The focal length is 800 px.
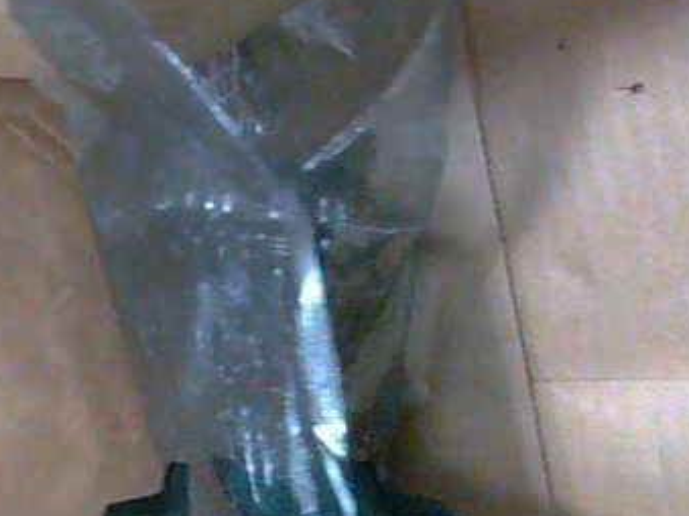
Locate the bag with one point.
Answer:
(228, 301)

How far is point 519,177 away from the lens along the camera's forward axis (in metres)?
0.221

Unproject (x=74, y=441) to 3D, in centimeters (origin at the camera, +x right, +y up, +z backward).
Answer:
(-8.3, -5.7, -24.1)

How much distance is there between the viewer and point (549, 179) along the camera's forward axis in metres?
0.216

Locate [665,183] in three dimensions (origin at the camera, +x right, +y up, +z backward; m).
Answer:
(0.075, 0.018, -0.198)

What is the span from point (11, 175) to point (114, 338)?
0.062 meters

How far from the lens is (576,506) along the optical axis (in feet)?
0.732

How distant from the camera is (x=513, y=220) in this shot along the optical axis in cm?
22.3

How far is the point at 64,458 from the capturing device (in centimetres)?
23.8

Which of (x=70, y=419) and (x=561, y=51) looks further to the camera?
(x=70, y=419)

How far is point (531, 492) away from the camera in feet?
0.755

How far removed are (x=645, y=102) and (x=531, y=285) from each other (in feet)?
0.181

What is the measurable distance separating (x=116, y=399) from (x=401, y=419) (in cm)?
9.0

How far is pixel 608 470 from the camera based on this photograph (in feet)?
0.709

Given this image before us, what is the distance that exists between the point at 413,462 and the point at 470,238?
7.3cm

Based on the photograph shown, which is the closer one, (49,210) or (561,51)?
(561,51)

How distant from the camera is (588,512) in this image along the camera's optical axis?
0.221m
